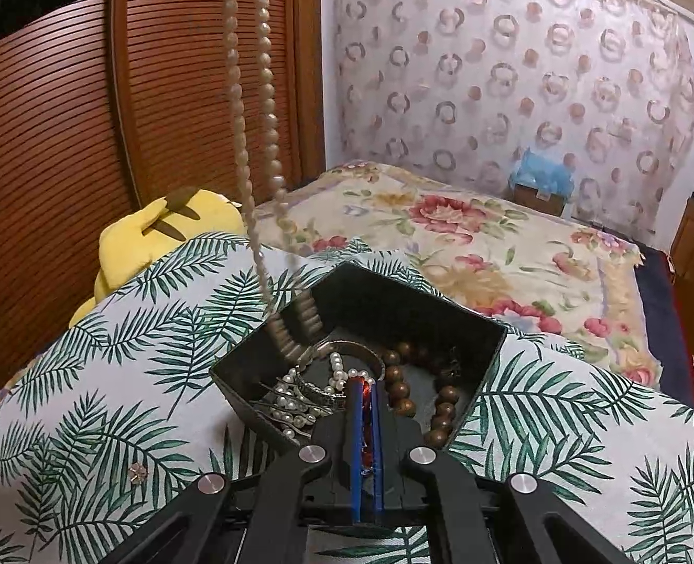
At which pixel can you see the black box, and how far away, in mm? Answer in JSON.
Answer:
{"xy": [420, 304], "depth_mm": 211}

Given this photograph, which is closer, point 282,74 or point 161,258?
point 161,258

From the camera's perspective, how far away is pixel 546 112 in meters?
1.409

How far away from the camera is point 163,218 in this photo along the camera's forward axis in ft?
2.082

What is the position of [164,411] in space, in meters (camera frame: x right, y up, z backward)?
(-0.142, -0.095, -0.205)

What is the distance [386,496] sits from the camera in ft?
0.212

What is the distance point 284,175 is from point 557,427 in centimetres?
130.3

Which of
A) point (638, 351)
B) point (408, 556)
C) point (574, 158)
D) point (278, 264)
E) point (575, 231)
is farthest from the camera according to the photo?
point (574, 158)

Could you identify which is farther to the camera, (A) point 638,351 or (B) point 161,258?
(A) point 638,351

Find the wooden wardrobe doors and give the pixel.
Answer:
(53,167)

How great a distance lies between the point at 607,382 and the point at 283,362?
258mm

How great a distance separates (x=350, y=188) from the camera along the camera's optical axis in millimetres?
1216

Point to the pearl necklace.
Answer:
(271, 140)

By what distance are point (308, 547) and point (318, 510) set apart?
114mm

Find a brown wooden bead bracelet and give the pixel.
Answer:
[399,388]

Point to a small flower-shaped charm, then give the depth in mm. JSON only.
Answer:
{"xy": [137, 473], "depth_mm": 162}

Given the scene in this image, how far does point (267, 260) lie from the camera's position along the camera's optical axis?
352mm

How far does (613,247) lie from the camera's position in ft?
2.962

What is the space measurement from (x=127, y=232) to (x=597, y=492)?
0.790 metres

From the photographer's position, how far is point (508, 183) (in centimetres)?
176.6

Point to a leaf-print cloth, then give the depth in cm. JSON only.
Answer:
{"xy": [106, 403], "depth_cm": 20.7}

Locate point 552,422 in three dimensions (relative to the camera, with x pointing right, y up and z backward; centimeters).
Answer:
(14.3, -9.6, -17.6)

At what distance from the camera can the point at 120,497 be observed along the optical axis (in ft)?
0.473
